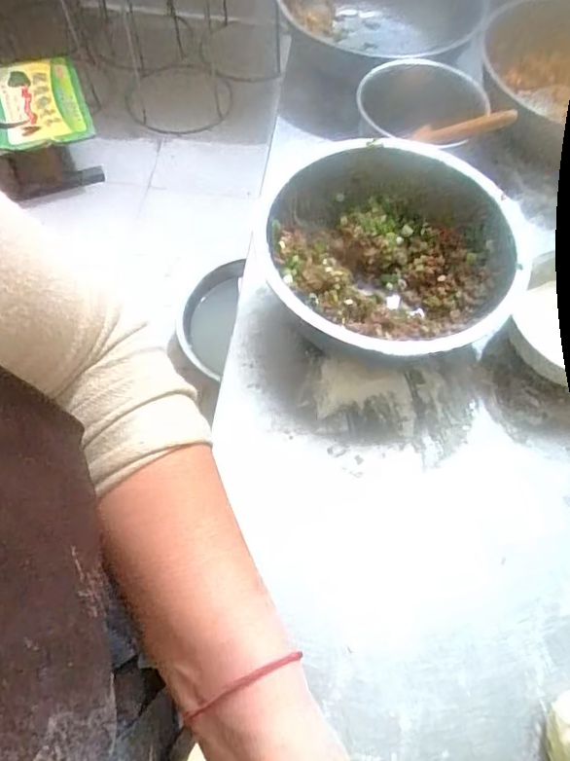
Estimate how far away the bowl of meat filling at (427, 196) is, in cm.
53.8
